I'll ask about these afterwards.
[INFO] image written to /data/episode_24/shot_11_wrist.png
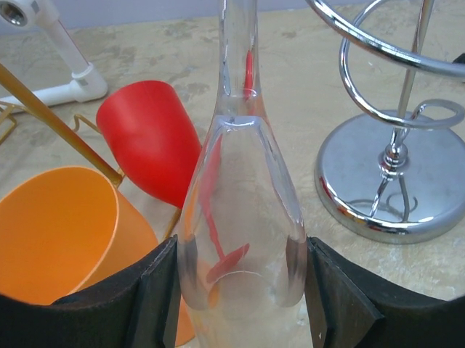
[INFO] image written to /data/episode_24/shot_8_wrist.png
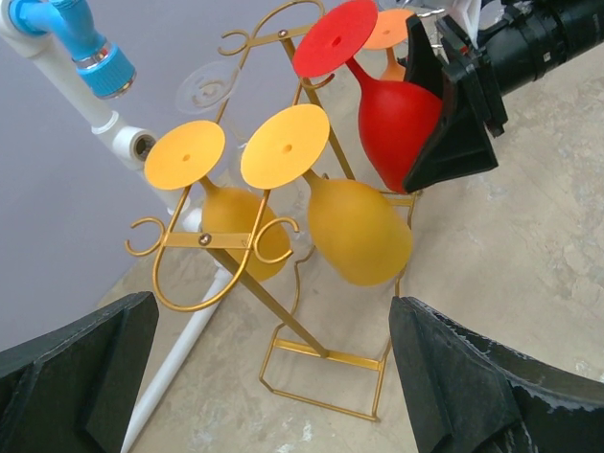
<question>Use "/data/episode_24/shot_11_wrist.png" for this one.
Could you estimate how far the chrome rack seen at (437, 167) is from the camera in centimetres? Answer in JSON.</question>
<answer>{"answer_cm": 28.9}</answer>
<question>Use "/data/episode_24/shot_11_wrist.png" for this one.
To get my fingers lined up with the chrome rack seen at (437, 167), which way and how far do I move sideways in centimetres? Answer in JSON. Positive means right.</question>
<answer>{"right_cm": 17.6}</answer>
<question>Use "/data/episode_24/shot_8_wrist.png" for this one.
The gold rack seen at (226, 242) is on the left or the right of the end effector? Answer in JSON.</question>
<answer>{"answer": "left"}</answer>
